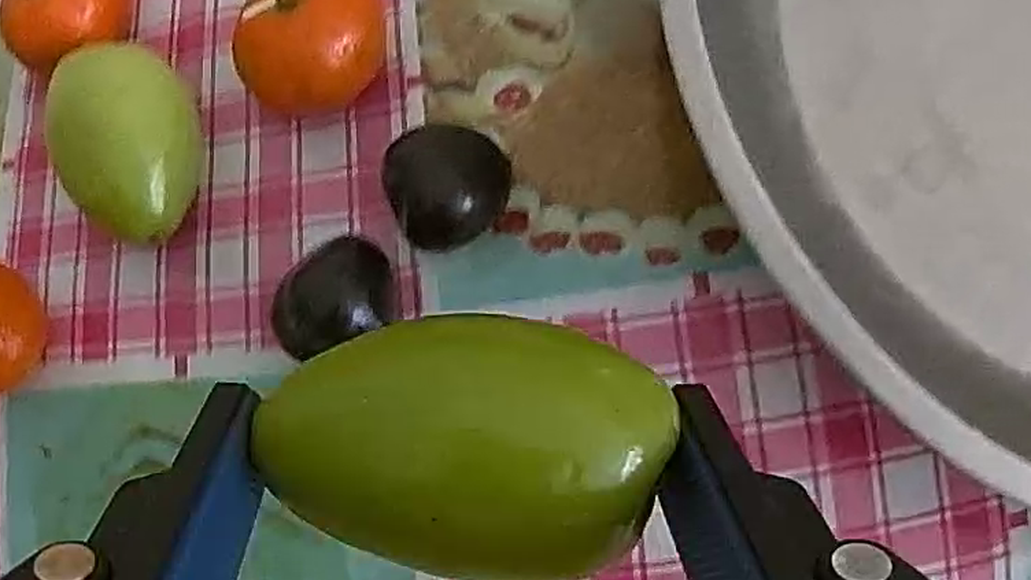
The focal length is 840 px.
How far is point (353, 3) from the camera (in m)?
0.185
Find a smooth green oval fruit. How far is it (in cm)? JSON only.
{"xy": [468, 447], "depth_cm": 9.4}
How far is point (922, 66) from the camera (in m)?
0.173
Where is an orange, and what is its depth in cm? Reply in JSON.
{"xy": [316, 28], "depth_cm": 18.1}
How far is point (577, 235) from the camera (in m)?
0.180
